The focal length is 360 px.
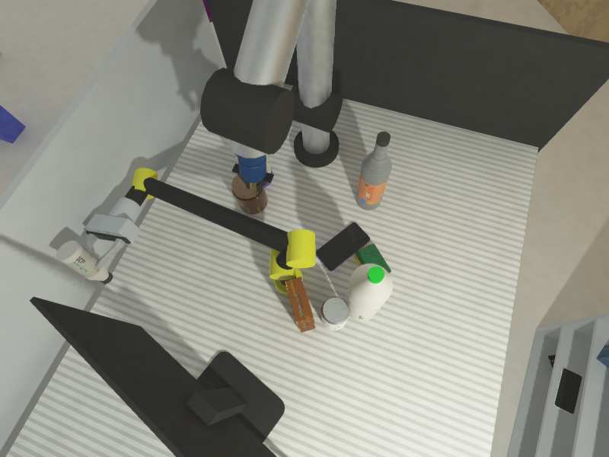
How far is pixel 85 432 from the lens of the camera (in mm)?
871

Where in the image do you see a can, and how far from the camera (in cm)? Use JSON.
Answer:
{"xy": [334, 313], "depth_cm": 83.0}

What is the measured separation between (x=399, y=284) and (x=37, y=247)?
0.882m

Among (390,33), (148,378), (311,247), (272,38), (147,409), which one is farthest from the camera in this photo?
(390,33)

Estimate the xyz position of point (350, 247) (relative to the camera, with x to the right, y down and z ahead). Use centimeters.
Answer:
(13.0, 5.5, 100.9)

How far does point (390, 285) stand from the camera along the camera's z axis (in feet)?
2.371

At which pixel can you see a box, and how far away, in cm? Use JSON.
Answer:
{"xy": [300, 304], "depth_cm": 77.7}

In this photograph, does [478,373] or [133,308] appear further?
[133,308]

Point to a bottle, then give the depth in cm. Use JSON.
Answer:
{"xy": [374, 174], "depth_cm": 88.1}

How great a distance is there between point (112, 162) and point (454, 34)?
3.064 ft

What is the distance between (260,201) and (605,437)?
4.482 feet

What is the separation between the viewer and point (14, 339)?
82.6 cm

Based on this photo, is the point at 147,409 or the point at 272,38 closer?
the point at 147,409

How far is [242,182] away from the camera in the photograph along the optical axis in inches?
38.80

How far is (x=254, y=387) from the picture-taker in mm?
881

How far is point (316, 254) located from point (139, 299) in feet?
1.656

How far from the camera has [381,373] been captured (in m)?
0.888

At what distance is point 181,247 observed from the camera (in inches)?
41.07

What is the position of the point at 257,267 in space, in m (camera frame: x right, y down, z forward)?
(-0.132, 0.110, 1.009)

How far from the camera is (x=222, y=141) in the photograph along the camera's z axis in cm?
118.1
